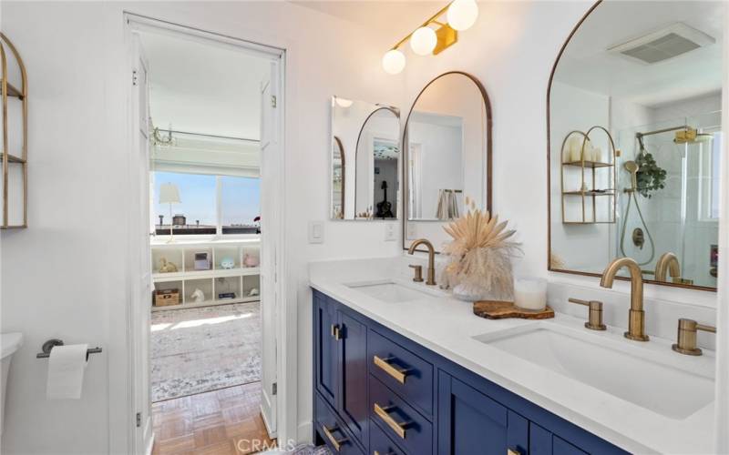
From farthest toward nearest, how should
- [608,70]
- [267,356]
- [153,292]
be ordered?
[153,292] → [267,356] → [608,70]

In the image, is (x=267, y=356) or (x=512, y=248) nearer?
(x=512, y=248)

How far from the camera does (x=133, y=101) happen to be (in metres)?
1.55

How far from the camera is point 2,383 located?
130 cm

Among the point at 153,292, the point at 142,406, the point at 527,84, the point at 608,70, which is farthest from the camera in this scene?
the point at 153,292

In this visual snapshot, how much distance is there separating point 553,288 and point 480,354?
0.61 m

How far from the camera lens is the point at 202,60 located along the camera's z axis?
260 cm

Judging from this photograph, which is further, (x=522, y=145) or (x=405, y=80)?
(x=405, y=80)

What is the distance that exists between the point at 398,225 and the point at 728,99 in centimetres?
177

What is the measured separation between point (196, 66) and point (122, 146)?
5.02 feet

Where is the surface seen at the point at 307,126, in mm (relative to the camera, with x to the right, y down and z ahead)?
(-309, -551, 1897)

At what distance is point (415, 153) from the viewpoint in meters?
2.07

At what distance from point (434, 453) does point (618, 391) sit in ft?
1.73

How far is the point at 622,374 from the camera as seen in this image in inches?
37.3

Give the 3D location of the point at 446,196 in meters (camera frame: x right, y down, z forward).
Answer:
(0.43, -0.17, 1.86)

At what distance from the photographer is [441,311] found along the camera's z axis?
1.31m

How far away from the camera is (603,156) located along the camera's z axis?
1.16 metres

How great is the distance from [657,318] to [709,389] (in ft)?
0.86

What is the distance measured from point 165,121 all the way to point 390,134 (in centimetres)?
342

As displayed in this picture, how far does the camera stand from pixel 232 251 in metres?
5.21

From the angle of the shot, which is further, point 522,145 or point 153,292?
point 153,292

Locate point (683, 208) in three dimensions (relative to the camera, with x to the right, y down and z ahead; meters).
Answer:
(0.90, -0.05, 0.98)

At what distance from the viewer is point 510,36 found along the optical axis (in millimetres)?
1485
